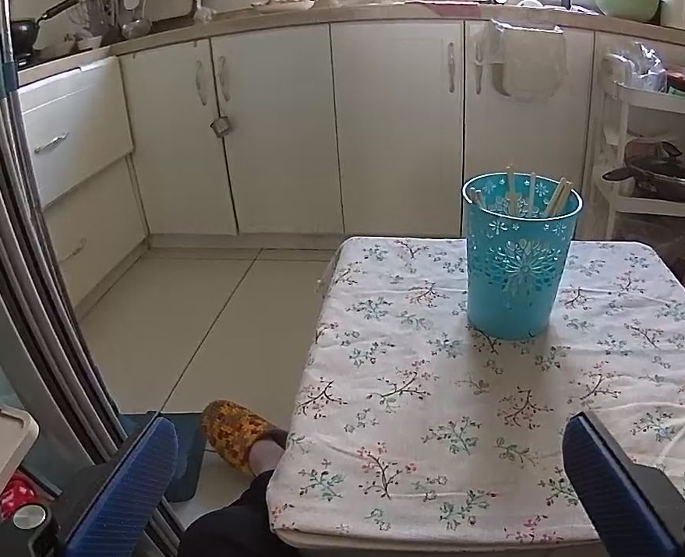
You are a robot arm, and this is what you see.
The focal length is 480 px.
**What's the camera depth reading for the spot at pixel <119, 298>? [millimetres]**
1451

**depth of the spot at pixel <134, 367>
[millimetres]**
1172

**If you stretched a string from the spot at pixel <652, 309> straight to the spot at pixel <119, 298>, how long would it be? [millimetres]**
1460

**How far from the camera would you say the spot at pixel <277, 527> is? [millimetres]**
337

